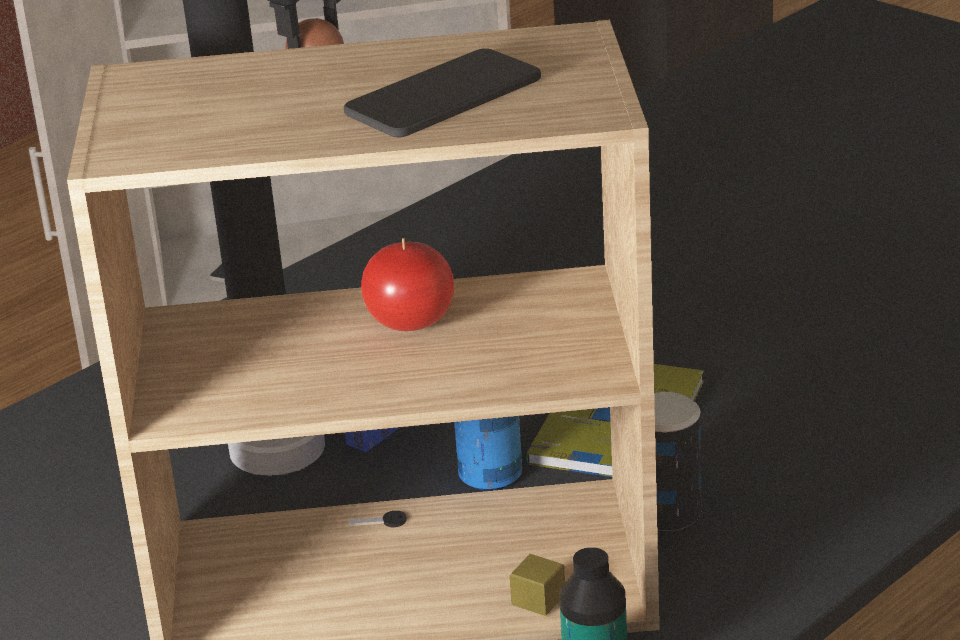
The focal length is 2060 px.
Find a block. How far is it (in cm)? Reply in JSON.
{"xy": [537, 584], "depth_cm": 184.6}
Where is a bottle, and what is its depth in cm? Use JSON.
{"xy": [592, 600], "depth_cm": 174.1}
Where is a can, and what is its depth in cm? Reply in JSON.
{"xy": [677, 461], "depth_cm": 193.4}
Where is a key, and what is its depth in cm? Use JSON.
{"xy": [387, 519], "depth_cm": 199.8}
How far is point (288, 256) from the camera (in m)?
3.834
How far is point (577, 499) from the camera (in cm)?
201.4
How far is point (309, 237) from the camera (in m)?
3.894
